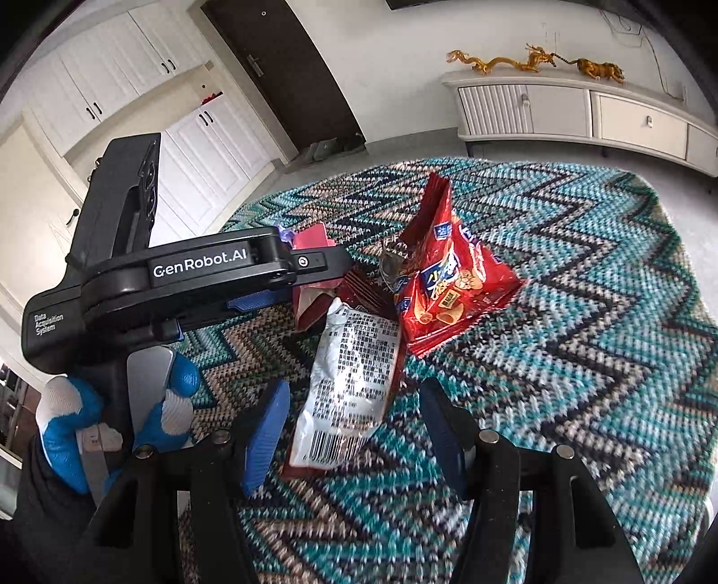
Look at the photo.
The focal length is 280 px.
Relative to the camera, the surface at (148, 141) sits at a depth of 86 mm.
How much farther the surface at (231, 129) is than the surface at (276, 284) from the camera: 1667 mm.
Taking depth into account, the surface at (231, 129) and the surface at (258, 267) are 2473 mm apart.
